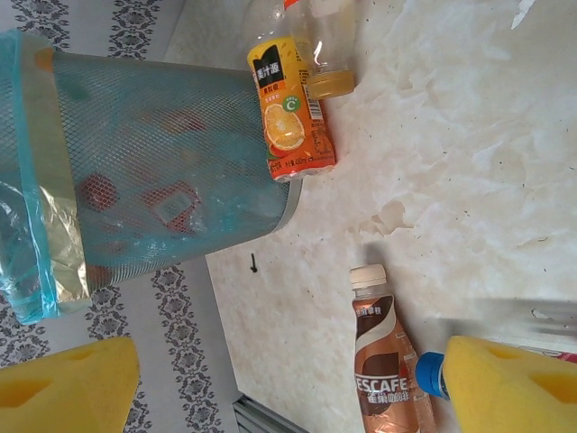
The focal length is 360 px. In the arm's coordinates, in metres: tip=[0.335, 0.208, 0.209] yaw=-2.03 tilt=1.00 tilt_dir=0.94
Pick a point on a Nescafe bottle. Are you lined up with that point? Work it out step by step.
Nescafe bottle: at (395, 406)
Spot straight below the gripper: right of the image
Gap right in the image ≈ -0.074 m
Gap up in the image ≈ -0.164 m
Image right, in the arm's axes = (cos(yaw), sin(yaw)) = (cos(-2.03), sin(-2.03)) = (-0.443, -0.896)
Image up, in the arm's axes = (-sin(yaw), cos(yaw)) = (0.896, -0.443)
Move = gap right × image right + gap up × image up = -0.074 × (-0.443, -0.896) + (-0.164) × (0.896, -0.443) = (-0.114, 0.139) m
New position = tip + move = (0.335, 0.208) + (-0.114, 0.139) = (0.221, 0.347) m
Length of the move = √((-0.114)² + 0.139²) = 0.180 m
Lined up (within 0.02 m)? 0.180 ≥ 0.02, so no
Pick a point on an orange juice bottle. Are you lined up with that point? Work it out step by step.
Orange juice bottle: at (299, 144)
Spot straight below the gripper: right of the image
Gap right in the image ≈ -0.204 m
Gap up in the image ≈ 0.029 m
Image right, in the arm's axes = (cos(yaw), sin(yaw)) = (cos(-2.03), sin(-2.03)) = (-0.443, -0.896)
Image up, in the arm's axes = (-sin(yaw), cos(yaw)) = (0.896, -0.443)
Move = gap right × image right + gap up × image up = -0.204 × (-0.443, -0.896) + 0.029 × (0.896, -0.443) = (0.116, 0.170) m
New position = tip + move = (0.335, 0.208) + (0.116, 0.170) = (0.451, 0.378) m
Length of the move = √(0.116² + 0.170²) = 0.206 m
Lined up (within 0.02 m)? 0.206 ≥ 0.02, so no
